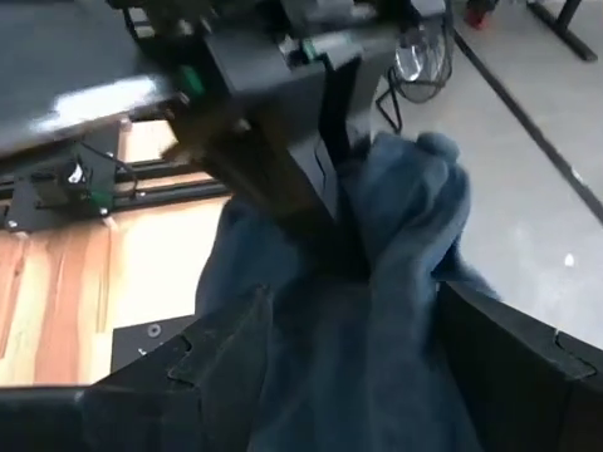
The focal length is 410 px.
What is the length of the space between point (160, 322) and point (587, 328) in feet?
4.999

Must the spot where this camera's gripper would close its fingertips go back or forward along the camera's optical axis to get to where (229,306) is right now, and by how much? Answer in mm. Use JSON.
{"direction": "back", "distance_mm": 20}

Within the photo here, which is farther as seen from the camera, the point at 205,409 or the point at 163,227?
the point at 163,227

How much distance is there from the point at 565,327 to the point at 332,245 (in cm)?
153.4

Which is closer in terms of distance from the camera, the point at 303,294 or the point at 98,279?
the point at 303,294

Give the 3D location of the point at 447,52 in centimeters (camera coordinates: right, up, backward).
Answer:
(74.6, 88.5, -202.8)

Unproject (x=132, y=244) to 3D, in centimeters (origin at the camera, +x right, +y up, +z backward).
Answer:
(-21.4, -2.3, -52.8)

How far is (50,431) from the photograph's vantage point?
0.037m

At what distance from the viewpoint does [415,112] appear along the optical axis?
205.8 centimetres

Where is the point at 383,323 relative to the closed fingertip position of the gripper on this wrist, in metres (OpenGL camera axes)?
(0.006, -0.007, 0.001)

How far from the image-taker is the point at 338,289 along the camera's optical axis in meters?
0.139

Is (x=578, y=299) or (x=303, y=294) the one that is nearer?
(x=303, y=294)

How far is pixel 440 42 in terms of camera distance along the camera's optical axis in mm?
1933

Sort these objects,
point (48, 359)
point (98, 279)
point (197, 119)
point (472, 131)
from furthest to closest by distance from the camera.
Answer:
1. point (472, 131)
2. point (98, 279)
3. point (48, 359)
4. point (197, 119)

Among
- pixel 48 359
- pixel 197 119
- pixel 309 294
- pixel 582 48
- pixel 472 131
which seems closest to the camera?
pixel 197 119

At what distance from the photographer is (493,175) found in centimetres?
178.2

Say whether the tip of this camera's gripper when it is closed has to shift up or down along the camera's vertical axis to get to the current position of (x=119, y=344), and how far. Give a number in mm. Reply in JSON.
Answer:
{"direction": "down", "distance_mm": 64}

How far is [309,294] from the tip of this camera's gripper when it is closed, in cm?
3.7

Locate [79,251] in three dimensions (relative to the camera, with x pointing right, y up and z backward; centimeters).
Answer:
(-27.6, -3.2, -52.2)

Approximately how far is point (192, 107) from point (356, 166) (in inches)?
2.25

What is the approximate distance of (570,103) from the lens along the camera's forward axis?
2.119m

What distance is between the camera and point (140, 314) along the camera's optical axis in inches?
18.49

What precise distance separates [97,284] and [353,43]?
0.461 meters

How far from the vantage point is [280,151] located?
4.84 inches

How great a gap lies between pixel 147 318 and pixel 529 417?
458 mm

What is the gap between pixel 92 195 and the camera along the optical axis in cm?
53.8

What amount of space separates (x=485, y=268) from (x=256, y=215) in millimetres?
1513
